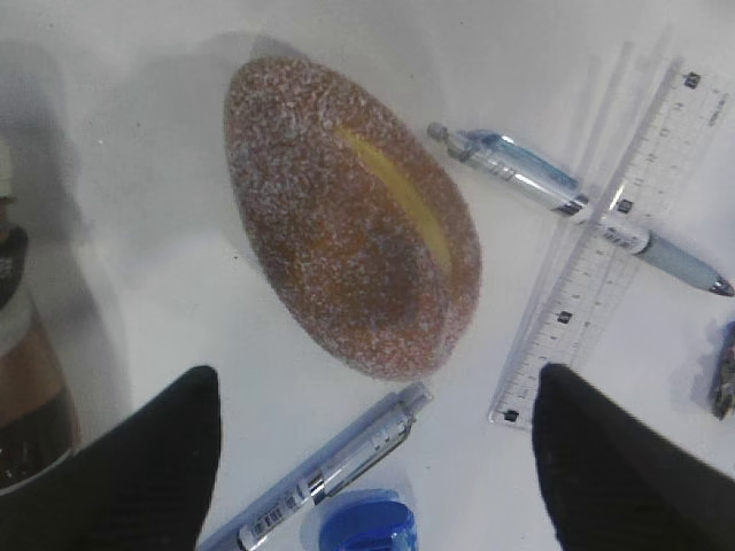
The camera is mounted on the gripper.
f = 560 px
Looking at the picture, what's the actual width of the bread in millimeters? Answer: Just about 55 millimeters.
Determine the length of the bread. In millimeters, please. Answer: Roughly 105 millimeters.
